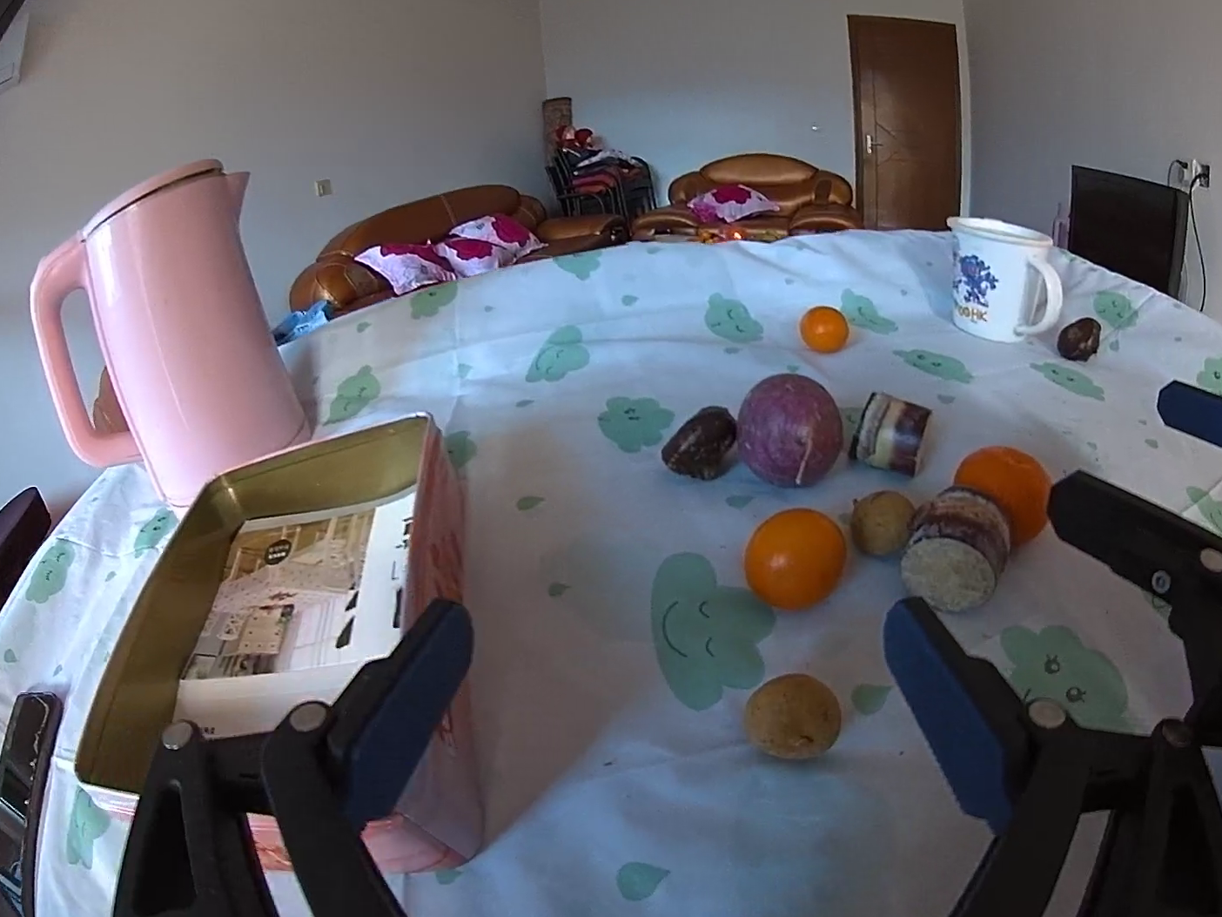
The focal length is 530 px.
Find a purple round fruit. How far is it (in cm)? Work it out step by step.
Position in the image: (790, 420)
Endpoints: (790, 374), (790, 486)
Span in the image = 486 - 374 = 112 px
Real span ~ 4.9 cm
Distance = focal length * real span / span in the image = 530 * 4.9 / 112 = 23.2 cm
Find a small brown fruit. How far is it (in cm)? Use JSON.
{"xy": [790, 714], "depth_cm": 13.0}
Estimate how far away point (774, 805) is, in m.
0.122
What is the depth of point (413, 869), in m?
0.101
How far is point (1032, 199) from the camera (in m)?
2.435
